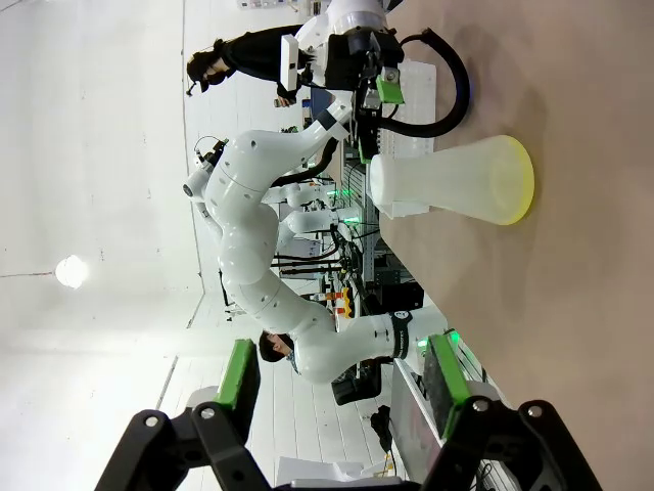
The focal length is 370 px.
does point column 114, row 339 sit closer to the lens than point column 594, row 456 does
no
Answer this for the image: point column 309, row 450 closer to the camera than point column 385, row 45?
no
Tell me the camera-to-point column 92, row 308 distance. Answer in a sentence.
It's 4.18m away.
